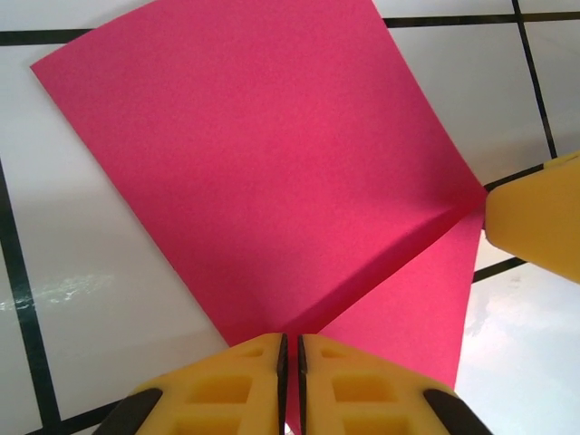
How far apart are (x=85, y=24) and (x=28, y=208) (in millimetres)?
53

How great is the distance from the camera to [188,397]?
0.063m

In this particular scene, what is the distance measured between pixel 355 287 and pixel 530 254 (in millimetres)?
48

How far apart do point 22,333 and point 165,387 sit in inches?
1.94

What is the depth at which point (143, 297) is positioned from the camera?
3.82 inches

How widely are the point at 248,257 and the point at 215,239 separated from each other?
1.1 cm

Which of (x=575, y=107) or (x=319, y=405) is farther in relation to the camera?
(x=575, y=107)

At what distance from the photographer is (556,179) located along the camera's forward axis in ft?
0.256

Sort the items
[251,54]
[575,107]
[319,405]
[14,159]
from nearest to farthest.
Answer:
[319,405]
[14,159]
[251,54]
[575,107]

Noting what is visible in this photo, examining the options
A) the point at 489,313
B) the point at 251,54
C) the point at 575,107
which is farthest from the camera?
the point at 575,107

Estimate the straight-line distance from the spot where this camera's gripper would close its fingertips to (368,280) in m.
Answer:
0.036

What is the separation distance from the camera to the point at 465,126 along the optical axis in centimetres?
14.0

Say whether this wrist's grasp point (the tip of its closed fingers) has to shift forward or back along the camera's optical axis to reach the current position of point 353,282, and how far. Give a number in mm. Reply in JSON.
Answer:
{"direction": "forward", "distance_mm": 20}

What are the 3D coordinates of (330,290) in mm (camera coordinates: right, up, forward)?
(13, -22, 111)

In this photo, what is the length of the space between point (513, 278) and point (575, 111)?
8.6cm

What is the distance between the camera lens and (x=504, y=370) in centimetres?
13.5

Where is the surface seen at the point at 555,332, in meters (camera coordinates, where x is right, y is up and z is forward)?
(0.110, -0.046, 0.146)

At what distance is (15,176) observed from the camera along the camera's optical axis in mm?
90

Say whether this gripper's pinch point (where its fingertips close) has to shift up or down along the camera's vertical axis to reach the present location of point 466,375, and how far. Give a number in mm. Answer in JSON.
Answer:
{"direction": "down", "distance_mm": 23}

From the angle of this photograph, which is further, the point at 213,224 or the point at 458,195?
the point at 458,195

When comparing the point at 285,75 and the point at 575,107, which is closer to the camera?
the point at 285,75

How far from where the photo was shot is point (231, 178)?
10.6 centimetres

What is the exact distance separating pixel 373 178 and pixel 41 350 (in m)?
0.106

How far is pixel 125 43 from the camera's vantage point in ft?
0.330

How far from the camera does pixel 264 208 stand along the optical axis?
0.356ft

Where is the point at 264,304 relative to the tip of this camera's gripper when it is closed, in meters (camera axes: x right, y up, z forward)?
(-0.009, 0.009, 0.012)

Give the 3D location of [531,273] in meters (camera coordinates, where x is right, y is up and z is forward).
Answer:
(0.099, -0.022, 0.144)
